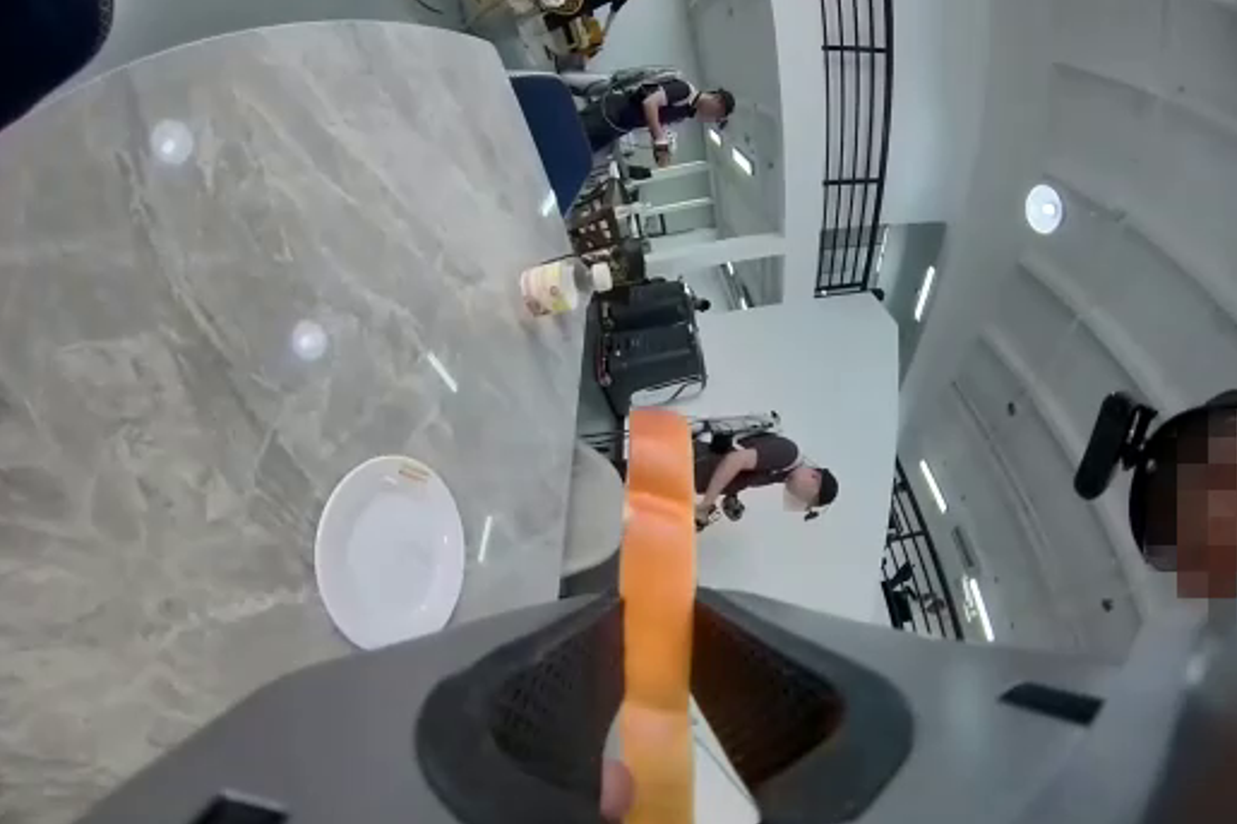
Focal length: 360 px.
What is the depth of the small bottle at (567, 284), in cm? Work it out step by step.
Actual span: about 13.6 cm
Endpoints: (521, 296), (610, 274)
Span in the image = sqrt((610 - 521)^2 + (296 - 274)^2) = 92 px
Distance = focal length * actual span / span in the image = 360 * 13.6 / 92 = 53.2 cm
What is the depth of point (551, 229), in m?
0.704
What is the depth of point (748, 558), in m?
2.824
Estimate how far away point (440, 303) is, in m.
0.353
